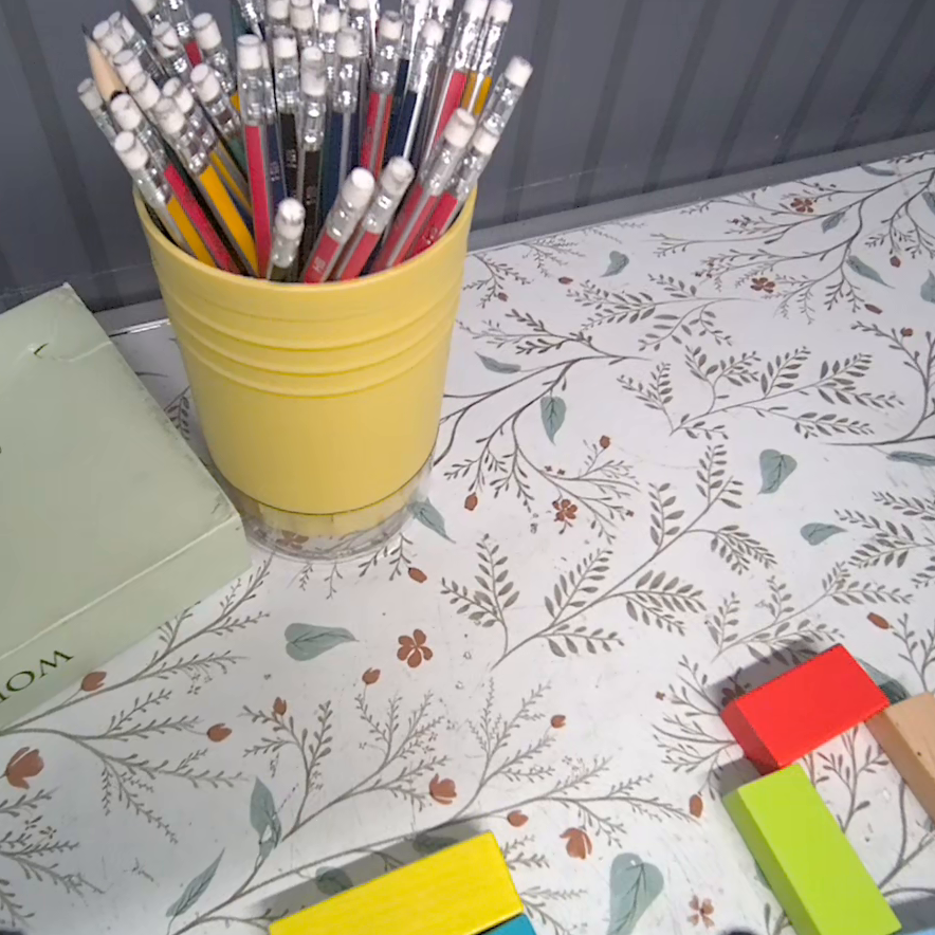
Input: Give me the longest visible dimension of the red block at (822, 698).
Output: 63 millimetres.
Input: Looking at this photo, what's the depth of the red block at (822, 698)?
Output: 298 millimetres.
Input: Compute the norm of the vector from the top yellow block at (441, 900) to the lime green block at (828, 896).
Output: 142 millimetres.
